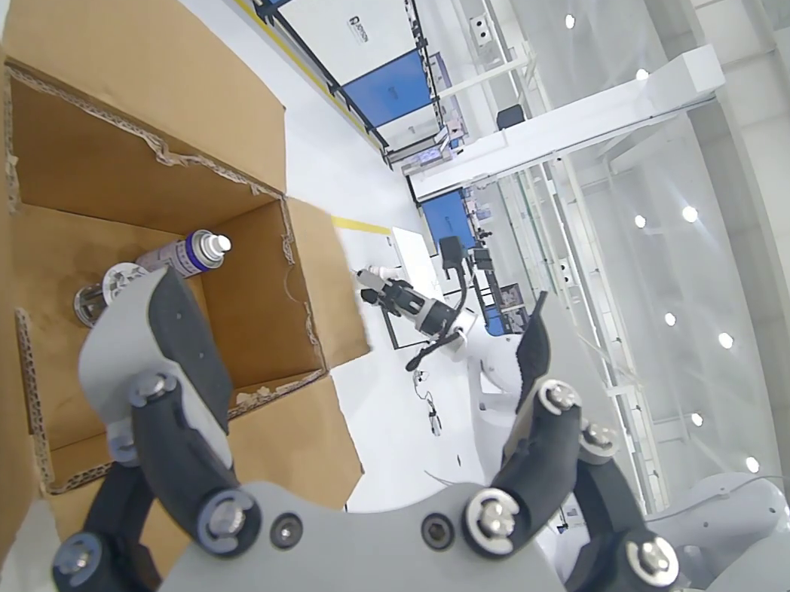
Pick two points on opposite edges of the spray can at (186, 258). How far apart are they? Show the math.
Physical size ≈ 3.9 cm
Edges: (178, 240), (193, 274)
Size in pixels = √((193 − 178)² + (274 − 240)²) = 37 px
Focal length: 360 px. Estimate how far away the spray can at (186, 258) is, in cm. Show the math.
Distance = focal length × physical size ÷ size in pixels = 360 × 3.9 ÷ 37 = 37.9 cm
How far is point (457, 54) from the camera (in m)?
5.443
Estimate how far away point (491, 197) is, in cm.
702.7
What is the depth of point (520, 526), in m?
0.060
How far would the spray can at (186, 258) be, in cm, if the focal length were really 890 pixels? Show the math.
Distance = focal length × physical size ÷ size in pixels = 890 × 3.9 ÷ 37 = 93.8 cm
